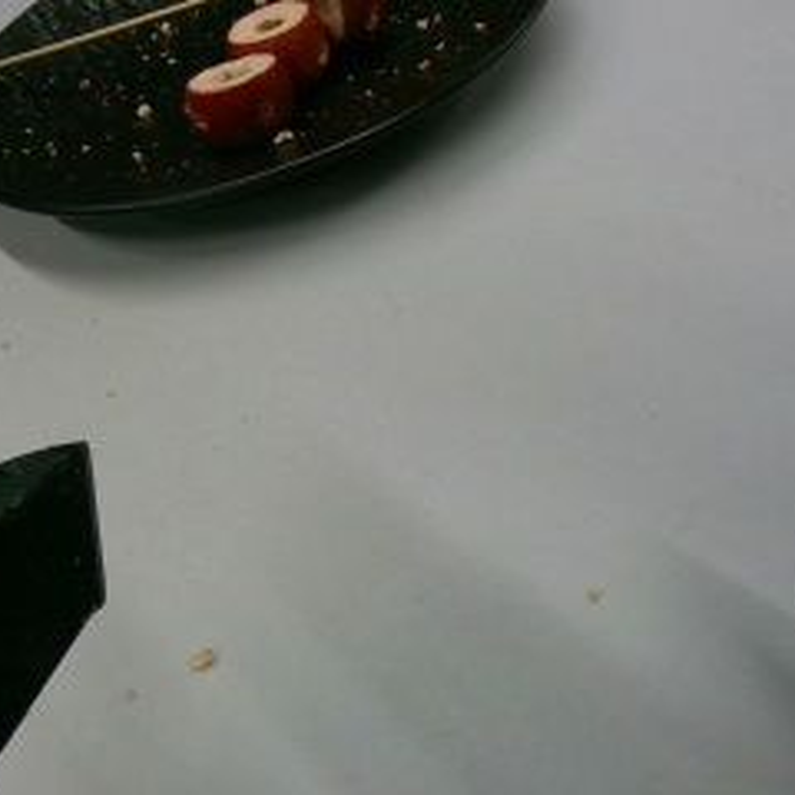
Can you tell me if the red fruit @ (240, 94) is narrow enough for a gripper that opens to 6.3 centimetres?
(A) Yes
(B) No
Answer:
A
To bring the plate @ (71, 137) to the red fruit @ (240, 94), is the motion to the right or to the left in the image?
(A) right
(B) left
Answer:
A
